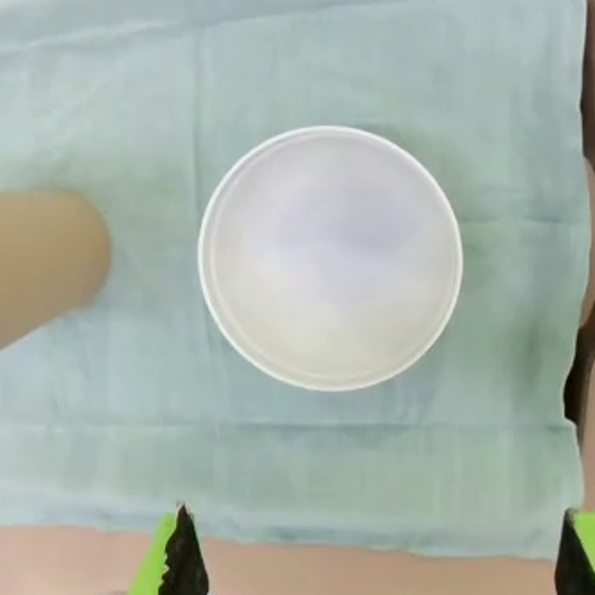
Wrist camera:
How far is the white bowl at pixel x=329, y=259 from where the picture was taken in metres? Tell me briefly.
That's 0.313m.
